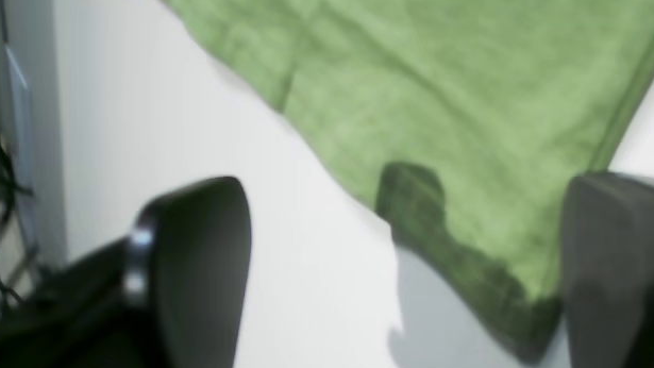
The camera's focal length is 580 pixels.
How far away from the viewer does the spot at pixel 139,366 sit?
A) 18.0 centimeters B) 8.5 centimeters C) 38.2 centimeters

B

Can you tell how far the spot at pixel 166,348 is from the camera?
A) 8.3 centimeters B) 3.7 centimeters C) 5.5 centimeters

A

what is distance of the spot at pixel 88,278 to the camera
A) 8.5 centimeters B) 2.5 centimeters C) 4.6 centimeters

A

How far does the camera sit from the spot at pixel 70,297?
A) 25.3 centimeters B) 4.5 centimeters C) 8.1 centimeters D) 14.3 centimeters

C

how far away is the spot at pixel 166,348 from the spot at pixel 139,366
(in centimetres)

0.5 centimeters.

